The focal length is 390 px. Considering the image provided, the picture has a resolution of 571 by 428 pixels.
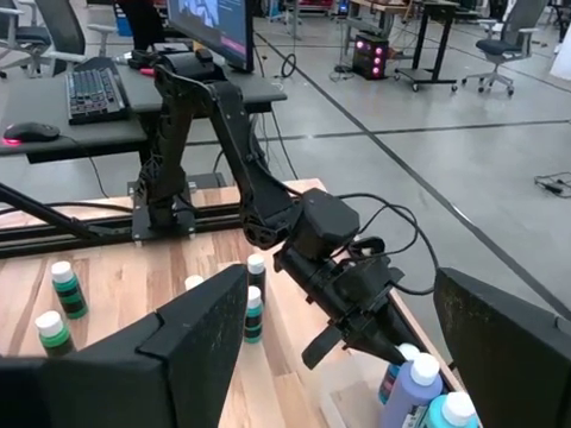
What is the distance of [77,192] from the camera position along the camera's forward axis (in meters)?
2.48

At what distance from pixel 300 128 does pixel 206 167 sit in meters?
1.19

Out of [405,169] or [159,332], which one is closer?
[159,332]

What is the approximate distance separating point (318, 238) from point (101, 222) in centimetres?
56.8

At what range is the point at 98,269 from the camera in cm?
74.7

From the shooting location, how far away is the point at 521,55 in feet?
14.93

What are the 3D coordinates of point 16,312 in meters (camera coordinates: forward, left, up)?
(0.655, 0.441, -0.161)

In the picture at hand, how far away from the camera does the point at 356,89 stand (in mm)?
4628

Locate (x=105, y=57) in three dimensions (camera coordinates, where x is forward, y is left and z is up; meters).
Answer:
(1.556, 0.706, 0.615)

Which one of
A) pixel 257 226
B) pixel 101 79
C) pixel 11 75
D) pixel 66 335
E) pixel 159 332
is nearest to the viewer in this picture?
pixel 159 332

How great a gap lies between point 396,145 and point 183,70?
10.151 feet

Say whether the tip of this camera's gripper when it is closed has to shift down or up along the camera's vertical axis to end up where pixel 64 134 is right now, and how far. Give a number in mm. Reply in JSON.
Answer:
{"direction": "up", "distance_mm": 228}

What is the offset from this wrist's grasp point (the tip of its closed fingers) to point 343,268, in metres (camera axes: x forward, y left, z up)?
(0.361, -0.054, -0.047)

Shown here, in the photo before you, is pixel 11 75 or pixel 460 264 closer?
pixel 460 264

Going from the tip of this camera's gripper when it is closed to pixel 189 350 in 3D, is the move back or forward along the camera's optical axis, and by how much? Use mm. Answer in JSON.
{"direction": "back", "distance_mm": 40}

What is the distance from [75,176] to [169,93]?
2370 millimetres

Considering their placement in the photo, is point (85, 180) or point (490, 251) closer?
point (490, 251)

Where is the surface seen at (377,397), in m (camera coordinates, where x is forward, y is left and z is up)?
(0.553, -0.135, -0.268)

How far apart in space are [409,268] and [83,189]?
80.61 inches

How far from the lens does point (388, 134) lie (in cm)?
356.8

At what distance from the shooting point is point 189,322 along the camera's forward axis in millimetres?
72

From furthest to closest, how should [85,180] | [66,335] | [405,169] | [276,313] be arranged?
[405,169] → [85,180] → [276,313] → [66,335]

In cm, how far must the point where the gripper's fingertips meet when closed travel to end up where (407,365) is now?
38.6

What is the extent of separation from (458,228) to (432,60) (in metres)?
3.92

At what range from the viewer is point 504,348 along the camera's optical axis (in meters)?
0.07

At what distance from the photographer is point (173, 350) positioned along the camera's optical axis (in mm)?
63

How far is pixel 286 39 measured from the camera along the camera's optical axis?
20.516ft
